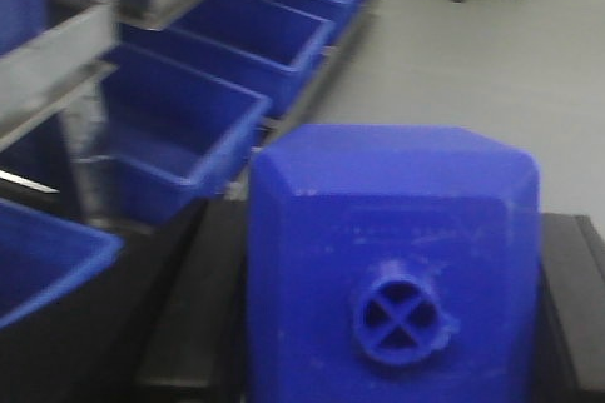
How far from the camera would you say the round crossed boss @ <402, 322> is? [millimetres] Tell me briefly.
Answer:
The camera is separated from the round crossed boss @ <402, 322> by 87 millimetres.
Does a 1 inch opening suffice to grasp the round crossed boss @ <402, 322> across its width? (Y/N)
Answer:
Y.
